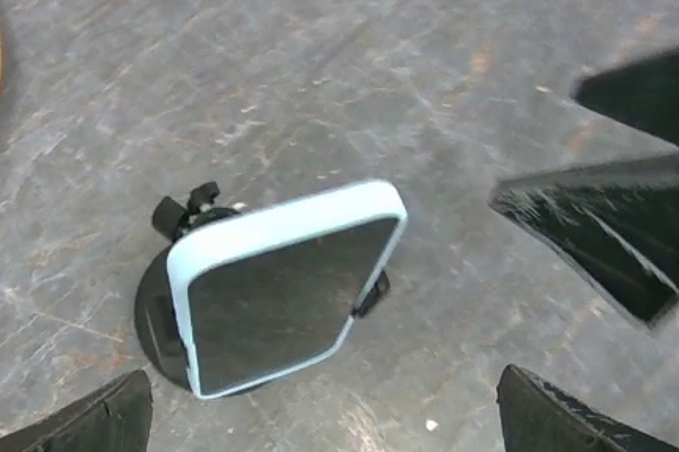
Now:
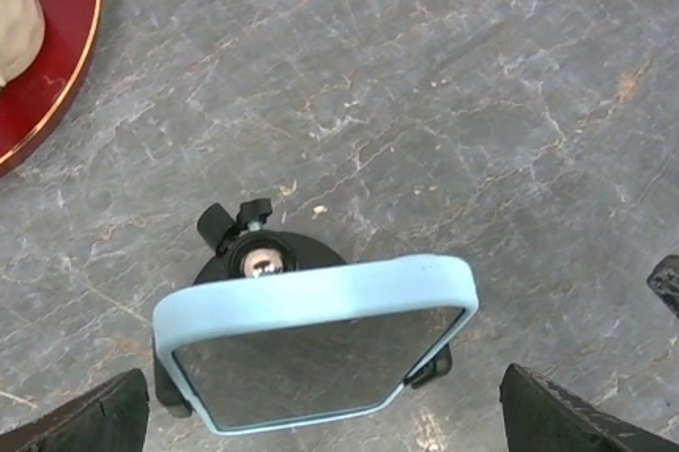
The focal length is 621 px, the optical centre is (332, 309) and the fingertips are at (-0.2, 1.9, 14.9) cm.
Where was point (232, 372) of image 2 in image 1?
[222, 314]
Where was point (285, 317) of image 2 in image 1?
[270, 242]
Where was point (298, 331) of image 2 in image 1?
[277, 256]
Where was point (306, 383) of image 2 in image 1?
[276, 324]
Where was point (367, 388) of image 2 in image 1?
[323, 325]
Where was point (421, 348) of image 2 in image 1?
[365, 273]
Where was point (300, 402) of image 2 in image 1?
[270, 348]
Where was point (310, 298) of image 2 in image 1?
[285, 224]
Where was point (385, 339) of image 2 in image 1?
[338, 264]
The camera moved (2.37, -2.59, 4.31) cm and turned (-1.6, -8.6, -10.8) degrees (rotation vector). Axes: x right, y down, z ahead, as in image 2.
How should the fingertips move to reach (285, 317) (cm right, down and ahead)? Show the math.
In image 1: (270, 242)
Lens distortion: small
With the camera's turn undone = (270, 242) rotated by (1.6, 8.6, 10.8) degrees = (378, 223)
Disparity in y = 223 - 317 = -94 px
Pixels from centre = 223 - 309 = -86 px
Depth = (focal length × move down - pixels from centre × move ahead) / disparity = (621 × (-2.59) - (-86) × 4.31) / (-94) = (-1608.39 - (-370.66)) / (-94) = -1237.73 / (-94) = 13.2 cm
Right of the camera = (x - centre x) × depth / focal length = (285 - 332) × 13.2 / 621 = -1.0 cm
Down from the camera = (y - centre y) × depth / focal length = (317 - 309) × 13.2 / 621 = 0.2 cm
Offset = (right, down, depth) - fingertips = (-1.0, 0.2, 13.2) - (-0.2, 1.9, 14.9) = (-0.8, -1.7, -1.7) cm
Is that point where the fingertips would close? no
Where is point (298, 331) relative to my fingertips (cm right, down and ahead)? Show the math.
In image 1: (277, 256)
Lens distortion: small
With the camera's turn undone = (277, 256) rotated by (1.6, 8.6, 10.8) degrees = (382, 238)
Disparity in y = 238 - 331 = -93 px
Pixels from centre = 238 - 309 = -71 px
Depth = (focal length × move down - pixels from centre × move ahead) / disparity = (621 × (-2.59) - (-71) × 4.31) / (-93) = (-1608.39 - (-306.01)) / (-93) = -1302.38 / (-93) = 14.0 cm
Right of the camera = (x - centre x) × depth / focal length = (298 - 332) × 14.0 / 621 = -0.8 cm
Down from the camera = (y - centre y) × depth / focal length = (331 - 309) × 14.0 / 621 = 0.5 cm
Offset = (right, down, depth) - fingertips = (-0.8, 0.5, 14.0) - (-0.2, 1.9, 14.9) = (-0.6, -1.4, -0.9) cm
Is that point where the fingertips would close? maybe
